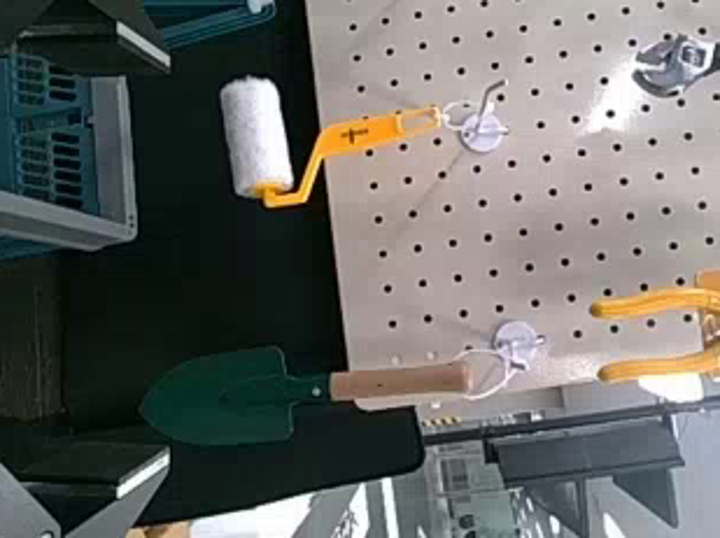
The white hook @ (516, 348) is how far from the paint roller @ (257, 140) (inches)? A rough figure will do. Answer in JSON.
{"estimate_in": 10}
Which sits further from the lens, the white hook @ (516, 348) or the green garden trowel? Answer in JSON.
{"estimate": "white hook"}
